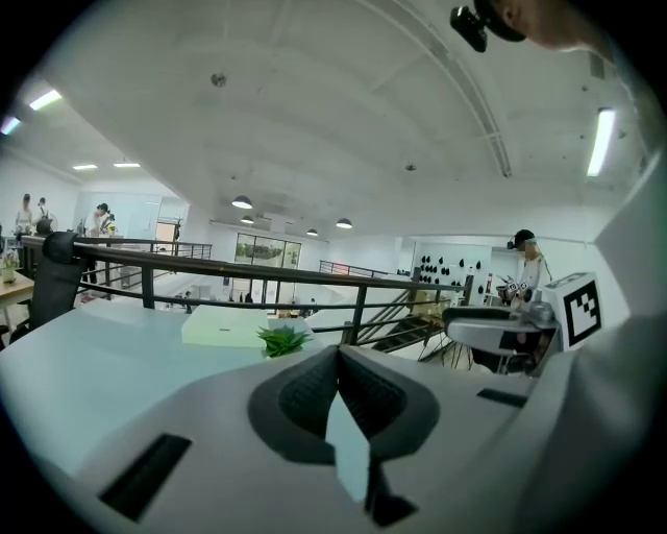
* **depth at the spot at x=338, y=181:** 4.381m
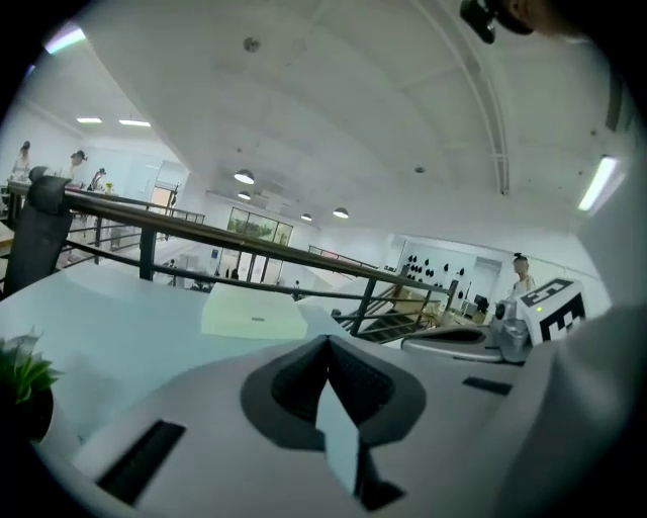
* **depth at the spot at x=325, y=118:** 2.464m
